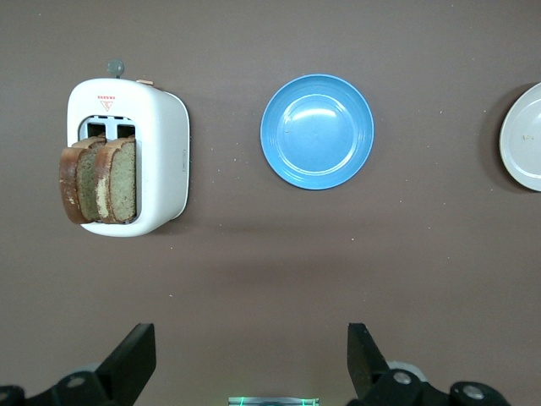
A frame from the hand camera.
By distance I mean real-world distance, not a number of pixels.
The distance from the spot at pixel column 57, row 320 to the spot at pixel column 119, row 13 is 62 cm.
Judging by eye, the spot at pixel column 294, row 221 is 63 cm from the camera.
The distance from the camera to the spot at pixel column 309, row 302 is 66 cm.
